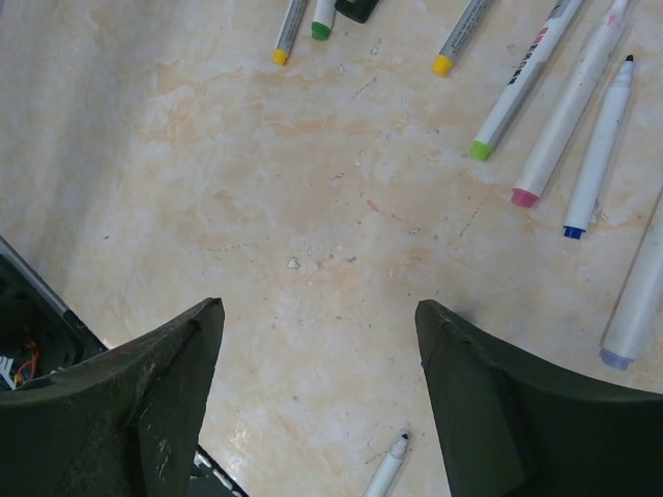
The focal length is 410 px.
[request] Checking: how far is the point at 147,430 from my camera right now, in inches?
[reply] I'd estimate 3 in.
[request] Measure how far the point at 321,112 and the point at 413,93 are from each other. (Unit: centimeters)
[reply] Best guess: 6 cm.
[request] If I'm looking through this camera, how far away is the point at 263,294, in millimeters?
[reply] About 284 mm.
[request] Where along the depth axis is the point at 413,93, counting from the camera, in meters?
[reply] Roughly 0.24 m.
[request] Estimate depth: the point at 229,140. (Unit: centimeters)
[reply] Depth: 30 cm.
